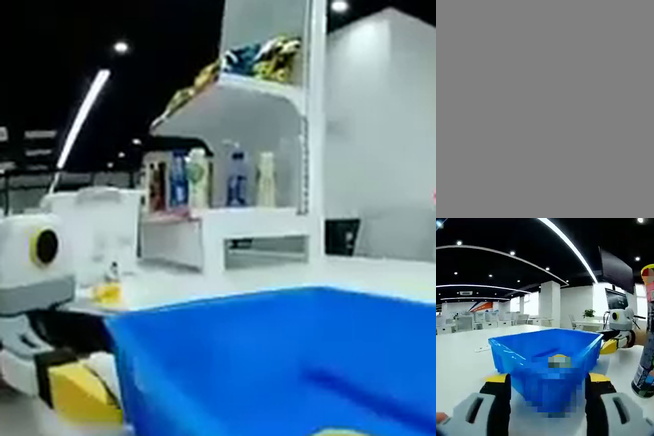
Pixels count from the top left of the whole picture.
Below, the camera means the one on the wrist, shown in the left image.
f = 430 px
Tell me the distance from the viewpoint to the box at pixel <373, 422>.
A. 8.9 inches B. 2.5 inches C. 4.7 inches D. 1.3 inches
A
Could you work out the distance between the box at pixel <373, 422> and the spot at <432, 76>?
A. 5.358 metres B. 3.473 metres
B
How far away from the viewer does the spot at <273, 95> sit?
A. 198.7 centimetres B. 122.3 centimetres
B
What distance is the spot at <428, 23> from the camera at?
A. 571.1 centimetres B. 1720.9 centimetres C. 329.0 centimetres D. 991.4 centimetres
C
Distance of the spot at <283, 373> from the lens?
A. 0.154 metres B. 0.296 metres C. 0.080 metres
B
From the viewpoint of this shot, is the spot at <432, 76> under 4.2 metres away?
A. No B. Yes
B
